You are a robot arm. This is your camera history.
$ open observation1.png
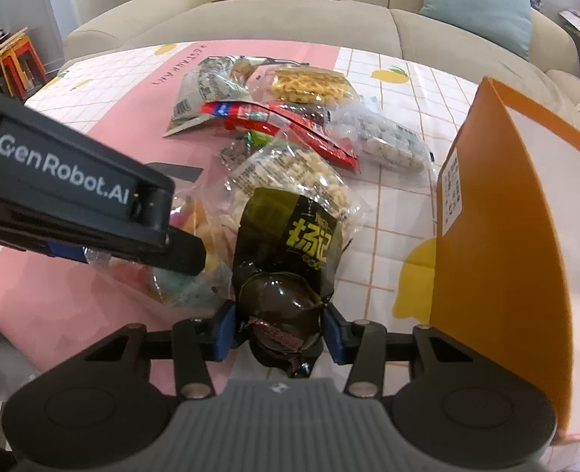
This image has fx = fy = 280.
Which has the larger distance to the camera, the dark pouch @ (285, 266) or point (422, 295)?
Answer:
point (422, 295)
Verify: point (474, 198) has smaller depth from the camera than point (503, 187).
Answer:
No.
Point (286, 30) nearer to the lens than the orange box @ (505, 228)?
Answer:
No.
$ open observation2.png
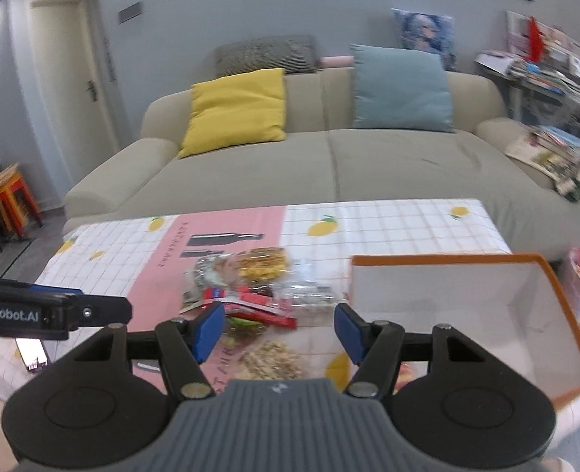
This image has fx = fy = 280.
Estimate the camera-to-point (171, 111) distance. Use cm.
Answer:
129.6
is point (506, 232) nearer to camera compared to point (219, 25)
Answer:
Yes.
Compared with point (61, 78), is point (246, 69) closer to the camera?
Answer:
Yes.
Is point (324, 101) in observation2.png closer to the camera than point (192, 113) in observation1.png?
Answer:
No.
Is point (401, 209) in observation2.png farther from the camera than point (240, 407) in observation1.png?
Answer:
Yes.
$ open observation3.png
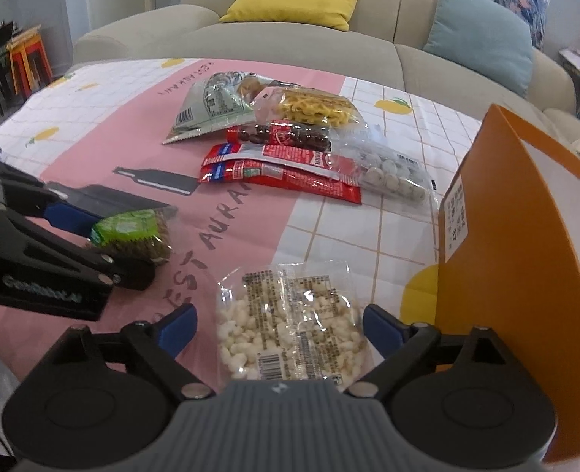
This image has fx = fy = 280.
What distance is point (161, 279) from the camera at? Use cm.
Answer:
17.2
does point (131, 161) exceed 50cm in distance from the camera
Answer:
No.
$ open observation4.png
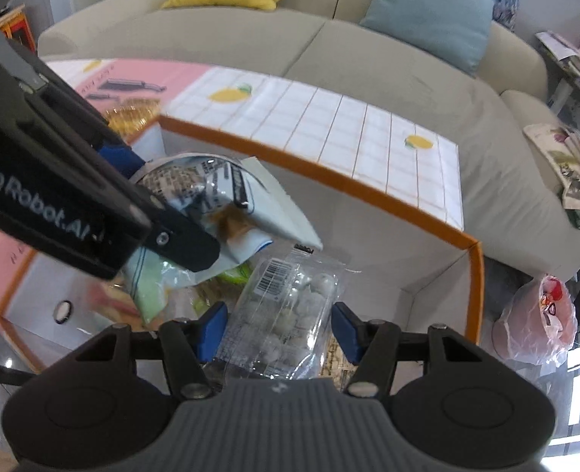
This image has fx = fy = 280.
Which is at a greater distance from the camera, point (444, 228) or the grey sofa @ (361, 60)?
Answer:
grey sofa @ (361, 60)
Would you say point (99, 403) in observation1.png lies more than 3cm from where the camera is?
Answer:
Yes.
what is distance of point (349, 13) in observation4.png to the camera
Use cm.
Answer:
83.9
